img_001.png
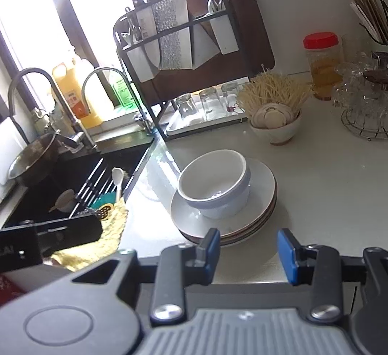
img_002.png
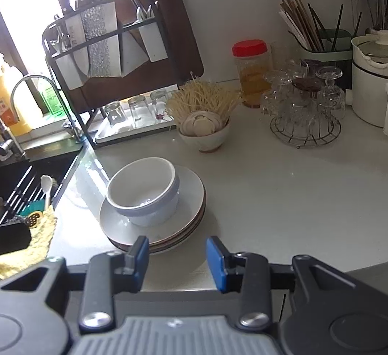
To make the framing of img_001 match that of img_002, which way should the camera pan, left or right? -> right
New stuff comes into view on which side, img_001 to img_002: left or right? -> right
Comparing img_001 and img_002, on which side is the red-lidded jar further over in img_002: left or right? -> left
